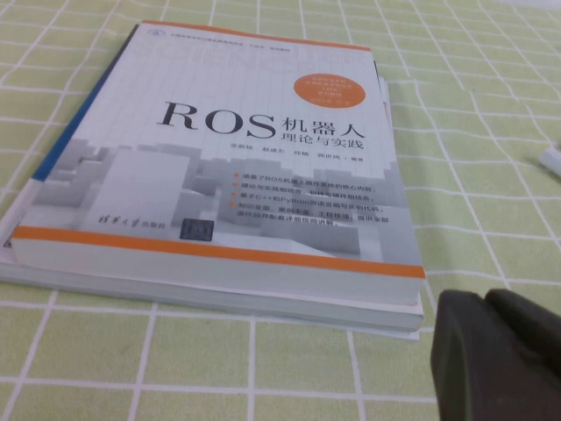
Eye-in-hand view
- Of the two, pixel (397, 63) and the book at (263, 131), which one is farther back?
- Pixel (397, 63), I'd say.
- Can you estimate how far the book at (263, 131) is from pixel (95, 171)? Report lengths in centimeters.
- Somewhere around 10.6 centimeters.
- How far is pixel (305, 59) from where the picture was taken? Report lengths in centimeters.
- That's 42.7 centimeters.
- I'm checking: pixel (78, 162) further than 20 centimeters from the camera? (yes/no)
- Yes
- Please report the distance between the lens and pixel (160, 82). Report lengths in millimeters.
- It's 384 millimeters away.
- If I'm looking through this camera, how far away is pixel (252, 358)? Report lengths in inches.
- Maybe 10.1 inches.
